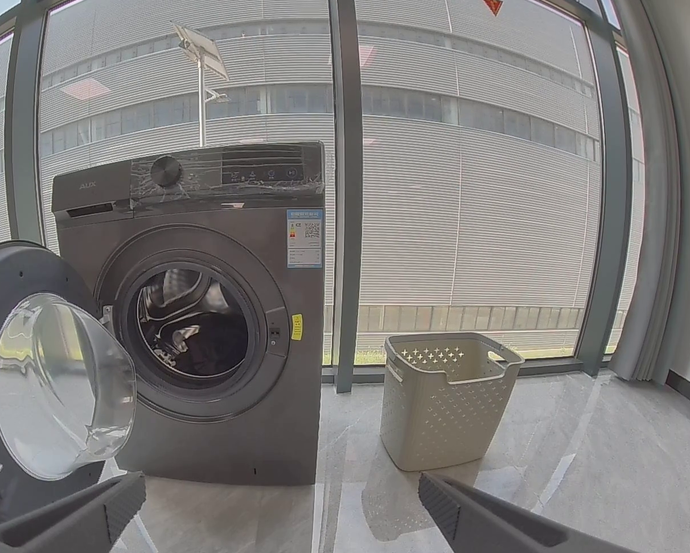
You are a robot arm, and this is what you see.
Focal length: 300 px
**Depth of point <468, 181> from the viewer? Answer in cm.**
approx. 124.3 cm

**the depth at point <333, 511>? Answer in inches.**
approx. 23.7 in

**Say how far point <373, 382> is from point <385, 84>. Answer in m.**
approx. 1.230 m

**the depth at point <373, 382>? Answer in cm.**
approx. 129.0 cm

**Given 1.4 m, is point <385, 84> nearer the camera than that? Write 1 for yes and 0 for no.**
1

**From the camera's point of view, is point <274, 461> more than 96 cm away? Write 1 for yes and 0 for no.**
0

